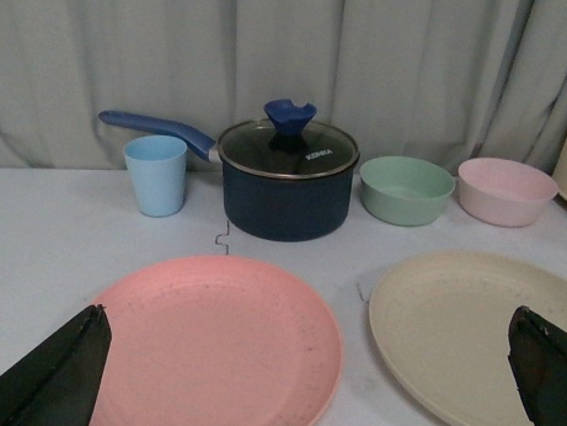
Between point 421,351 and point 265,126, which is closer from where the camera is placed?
point 421,351

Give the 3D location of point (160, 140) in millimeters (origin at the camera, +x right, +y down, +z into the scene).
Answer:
(-157, -91, 615)

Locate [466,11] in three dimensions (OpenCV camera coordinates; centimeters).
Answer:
(21.9, -24.1, 59.6)

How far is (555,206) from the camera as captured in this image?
68.4 centimetres

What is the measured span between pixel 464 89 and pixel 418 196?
0.500 feet

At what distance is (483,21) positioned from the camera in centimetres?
60.2

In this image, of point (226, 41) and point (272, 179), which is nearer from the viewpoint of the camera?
point (272, 179)

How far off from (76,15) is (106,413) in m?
0.45

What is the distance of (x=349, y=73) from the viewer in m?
0.62

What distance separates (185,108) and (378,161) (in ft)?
0.89

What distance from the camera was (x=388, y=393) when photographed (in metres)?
0.40

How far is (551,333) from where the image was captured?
92 mm

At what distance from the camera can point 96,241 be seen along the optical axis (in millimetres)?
560

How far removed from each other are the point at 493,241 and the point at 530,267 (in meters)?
0.09

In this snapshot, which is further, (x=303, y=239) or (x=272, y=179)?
(x=303, y=239)

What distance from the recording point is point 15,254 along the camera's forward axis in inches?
20.98

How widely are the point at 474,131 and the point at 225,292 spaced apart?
0.42m

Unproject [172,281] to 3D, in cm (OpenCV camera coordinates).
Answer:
(-11.0, 6.8, 48.4)

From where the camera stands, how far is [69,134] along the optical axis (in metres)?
0.65

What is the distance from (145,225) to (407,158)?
36.3cm

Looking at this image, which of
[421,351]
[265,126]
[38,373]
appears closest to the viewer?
[38,373]

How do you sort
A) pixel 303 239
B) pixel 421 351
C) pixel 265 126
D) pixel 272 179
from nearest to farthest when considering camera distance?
pixel 421 351
pixel 272 179
pixel 303 239
pixel 265 126

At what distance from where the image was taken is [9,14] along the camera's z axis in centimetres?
55.8
